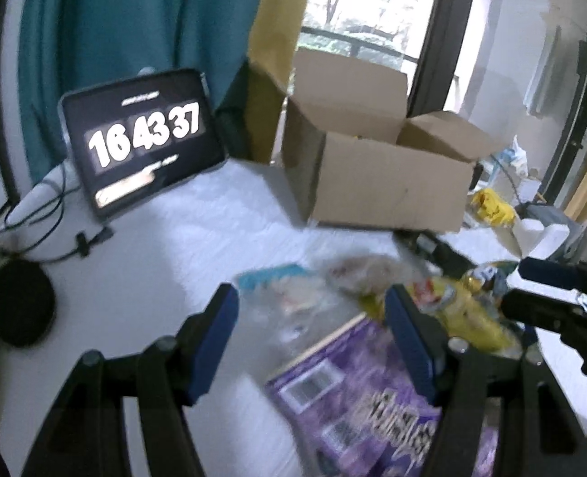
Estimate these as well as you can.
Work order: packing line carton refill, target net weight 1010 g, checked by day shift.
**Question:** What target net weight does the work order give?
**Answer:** The work order gives a target net weight of 1010 g.

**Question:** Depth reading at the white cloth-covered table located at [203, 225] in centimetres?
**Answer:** Seen from the camera, the white cloth-covered table located at [203, 225] lies at a depth of 34.7 centimetres.

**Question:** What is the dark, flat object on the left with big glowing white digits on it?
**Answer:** A screen showing the time

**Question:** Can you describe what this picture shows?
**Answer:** Black gripper fingers reach over a white table holding several colorful plastic packages, an open brown box and a dark screen with white digits, with curtains and a window behind.

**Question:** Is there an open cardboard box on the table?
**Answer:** Yes, an open cardboard box is standing at the back of the table.

